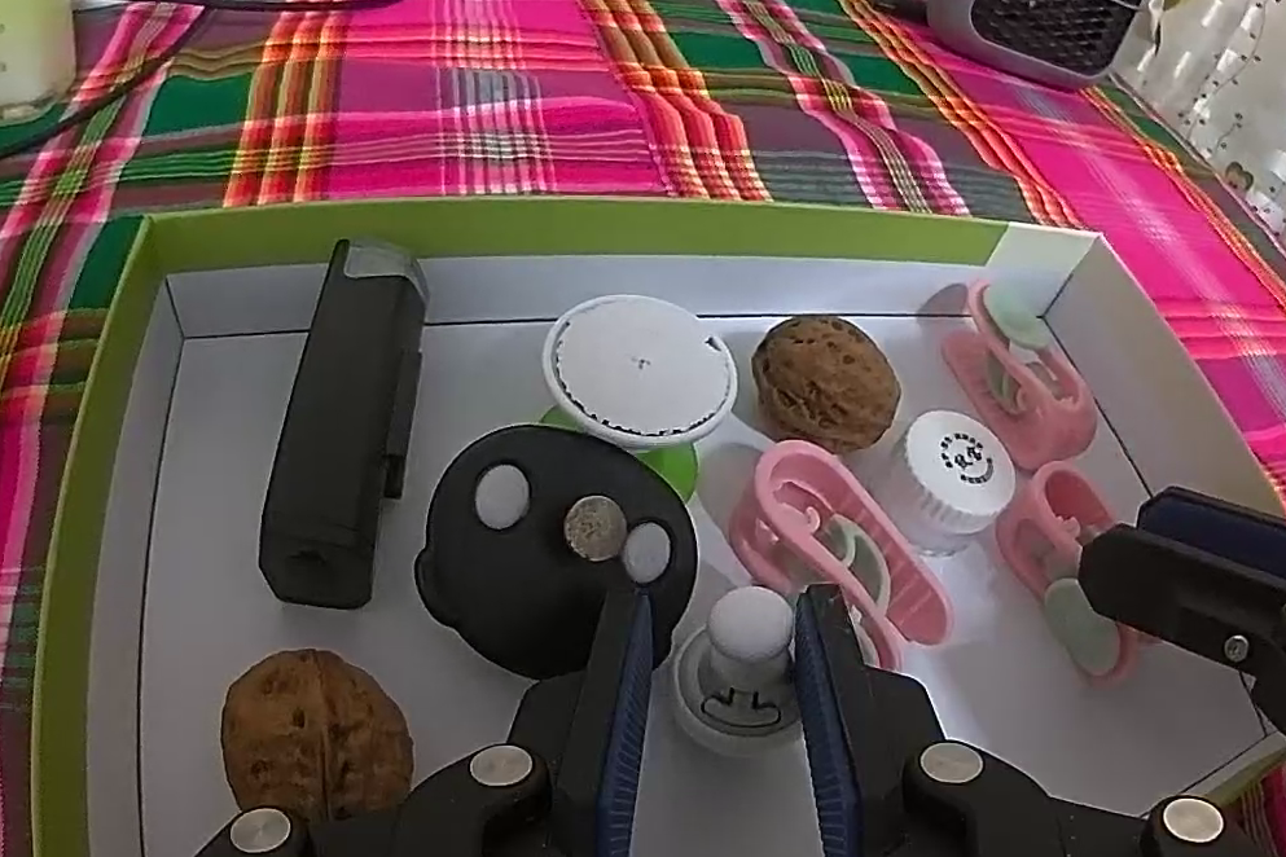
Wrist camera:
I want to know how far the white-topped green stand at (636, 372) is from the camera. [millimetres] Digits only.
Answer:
134
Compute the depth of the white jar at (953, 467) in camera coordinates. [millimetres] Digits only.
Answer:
158
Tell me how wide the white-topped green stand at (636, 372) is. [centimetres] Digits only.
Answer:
3.4
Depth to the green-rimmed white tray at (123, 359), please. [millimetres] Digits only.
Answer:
113
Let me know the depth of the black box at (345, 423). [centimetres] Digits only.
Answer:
11.9
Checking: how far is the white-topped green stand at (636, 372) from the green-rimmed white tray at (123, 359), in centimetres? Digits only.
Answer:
9.5
